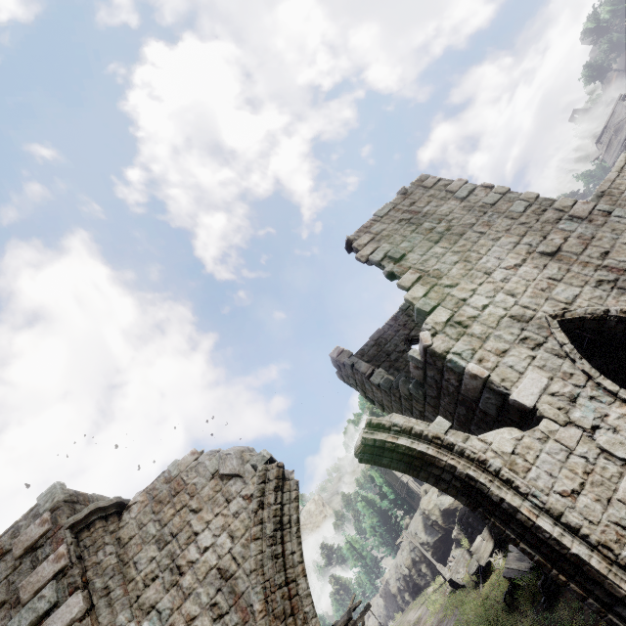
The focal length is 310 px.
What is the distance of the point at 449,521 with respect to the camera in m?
31.0

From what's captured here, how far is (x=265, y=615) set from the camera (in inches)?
171

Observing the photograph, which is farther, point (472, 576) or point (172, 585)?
point (472, 576)

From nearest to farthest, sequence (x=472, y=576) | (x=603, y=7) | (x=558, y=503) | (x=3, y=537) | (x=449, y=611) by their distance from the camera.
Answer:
1. (x=558, y=503)
2. (x=3, y=537)
3. (x=449, y=611)
4. (x=472, y=576)
5. (x=603, y=7)

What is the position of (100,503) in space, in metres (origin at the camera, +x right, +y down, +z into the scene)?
(-4.07, 3.64, 5.99)

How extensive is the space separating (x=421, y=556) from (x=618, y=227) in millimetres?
39190

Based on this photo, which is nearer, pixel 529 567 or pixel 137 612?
pixel 137 612

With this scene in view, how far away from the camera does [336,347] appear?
40.2 feet

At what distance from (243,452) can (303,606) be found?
2.56m

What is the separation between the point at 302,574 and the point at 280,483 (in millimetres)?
1321

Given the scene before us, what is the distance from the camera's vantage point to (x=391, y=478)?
4312 cm

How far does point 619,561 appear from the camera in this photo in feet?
12.6

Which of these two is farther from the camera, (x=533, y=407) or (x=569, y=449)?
(x=533, y=407)

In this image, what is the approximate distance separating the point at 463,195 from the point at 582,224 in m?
3.08

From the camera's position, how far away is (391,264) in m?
8.40

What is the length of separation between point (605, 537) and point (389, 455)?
293 centimetres

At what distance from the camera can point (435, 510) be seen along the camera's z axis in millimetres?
31922

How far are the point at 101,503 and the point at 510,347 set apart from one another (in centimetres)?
846

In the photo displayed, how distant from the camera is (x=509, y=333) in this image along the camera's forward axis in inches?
249

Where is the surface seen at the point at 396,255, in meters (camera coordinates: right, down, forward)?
(2.27, -1.55, 8.49)

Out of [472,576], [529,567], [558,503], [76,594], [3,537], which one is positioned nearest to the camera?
[558,503]

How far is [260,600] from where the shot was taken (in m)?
4.46

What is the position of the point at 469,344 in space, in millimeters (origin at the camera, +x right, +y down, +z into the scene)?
(3199, 648, 6379)
